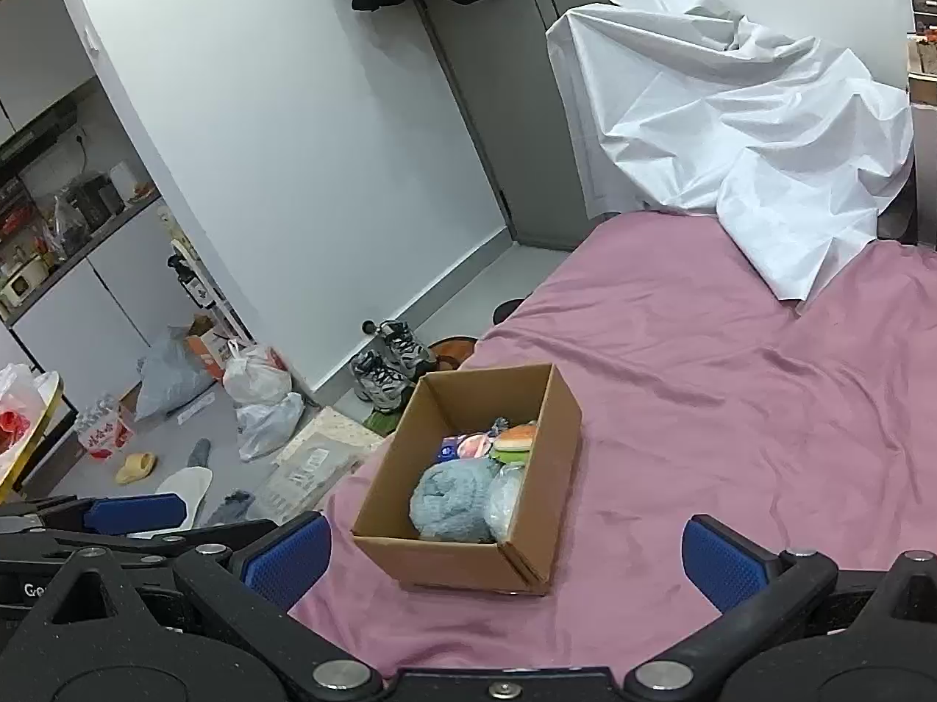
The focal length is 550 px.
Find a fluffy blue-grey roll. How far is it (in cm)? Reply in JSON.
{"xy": [450, 495], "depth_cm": 48.0}
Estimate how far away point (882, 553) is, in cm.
32.6
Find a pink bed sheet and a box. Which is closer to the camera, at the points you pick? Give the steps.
Pink bed sheet: at (871, 425), depth ~ 41.9 cm
Box: at (450, 402), depth ~ 59.3 cm
Comparison: 41.9 < 59.3
Closer to the camera: pink bed sheet
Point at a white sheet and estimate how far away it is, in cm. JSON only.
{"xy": [695, 107], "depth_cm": 82.4}
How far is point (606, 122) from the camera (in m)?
0.82
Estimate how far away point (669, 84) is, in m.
0.83
